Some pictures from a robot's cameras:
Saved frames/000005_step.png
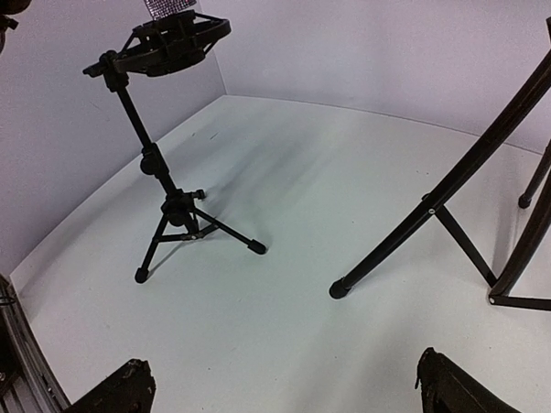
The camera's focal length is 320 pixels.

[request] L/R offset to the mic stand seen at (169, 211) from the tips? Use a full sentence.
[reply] Measured left/right from the fingertips, the mic stand seen at (169, 211) sits 13.9cm left.
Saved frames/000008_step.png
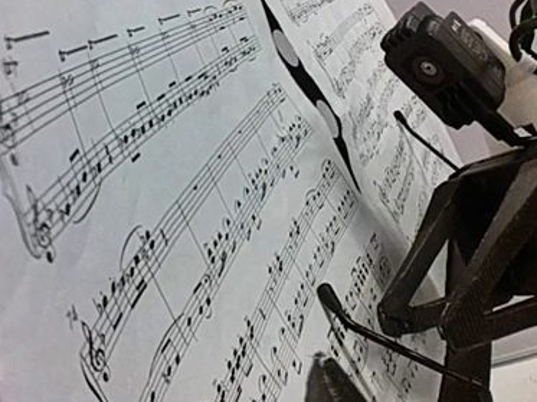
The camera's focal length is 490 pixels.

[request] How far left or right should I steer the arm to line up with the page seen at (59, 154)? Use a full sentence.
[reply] Taken left-right from the claw, the page seen at (59, 154) is located 3.2cm left.
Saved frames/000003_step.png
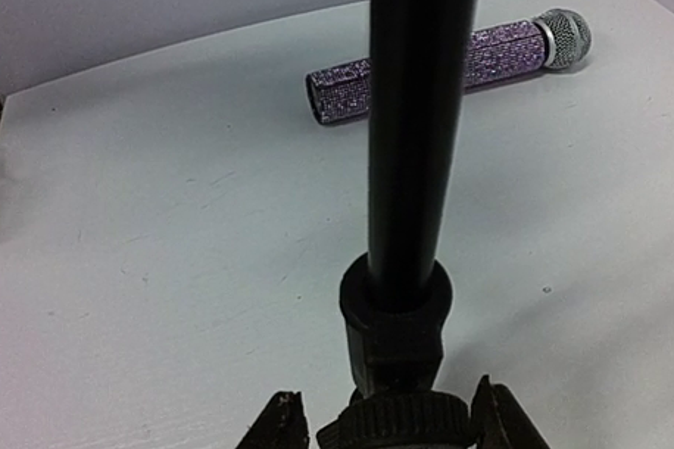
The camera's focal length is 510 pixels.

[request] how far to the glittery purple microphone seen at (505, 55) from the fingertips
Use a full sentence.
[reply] The distance from the fingertips to the glittery purple microphone seen at (505, 55) is 32.2cm.
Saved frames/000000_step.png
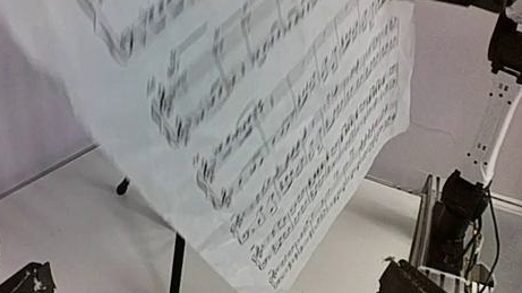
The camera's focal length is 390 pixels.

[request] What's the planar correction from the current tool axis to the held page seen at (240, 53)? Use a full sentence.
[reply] Centering the claw on the held page seen at (240, 53) means moving it 0.8cm right and 4.2cm up.
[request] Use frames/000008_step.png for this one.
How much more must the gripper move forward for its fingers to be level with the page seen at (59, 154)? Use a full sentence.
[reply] The axial distance from the jaws to the page seen at (59, 154) is 2.5cm.
